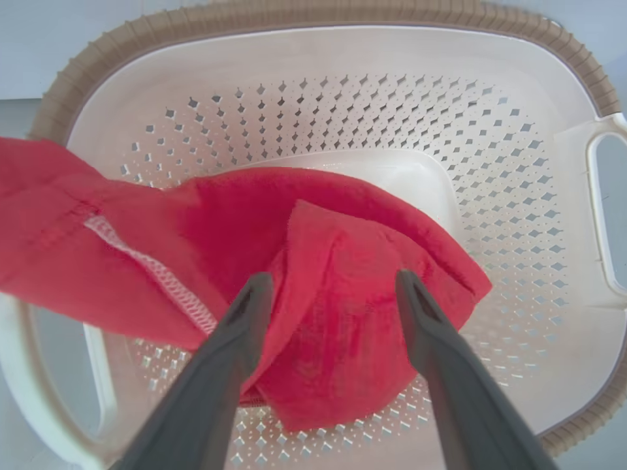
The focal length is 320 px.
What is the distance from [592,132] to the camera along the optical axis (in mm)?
150

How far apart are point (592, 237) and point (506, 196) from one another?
0.06 m

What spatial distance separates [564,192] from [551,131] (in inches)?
1.40

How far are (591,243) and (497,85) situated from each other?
0.10m

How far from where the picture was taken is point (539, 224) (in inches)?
7.22

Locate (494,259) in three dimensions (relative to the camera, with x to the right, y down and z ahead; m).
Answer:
(0.126, 0.017, 0.210)

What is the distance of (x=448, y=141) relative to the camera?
22.4cm

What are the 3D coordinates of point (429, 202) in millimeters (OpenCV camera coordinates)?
(92, -25, 246)

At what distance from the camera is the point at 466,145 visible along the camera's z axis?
0.708 feet

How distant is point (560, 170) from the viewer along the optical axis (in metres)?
0.17

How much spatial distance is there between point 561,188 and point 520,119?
0.156 feet

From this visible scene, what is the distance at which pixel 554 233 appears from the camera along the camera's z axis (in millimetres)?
176

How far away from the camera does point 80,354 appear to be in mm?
244

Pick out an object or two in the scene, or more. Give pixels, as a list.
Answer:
- basket (321, 13)
- red garment (334, 222)

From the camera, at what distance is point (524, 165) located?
0.615ft
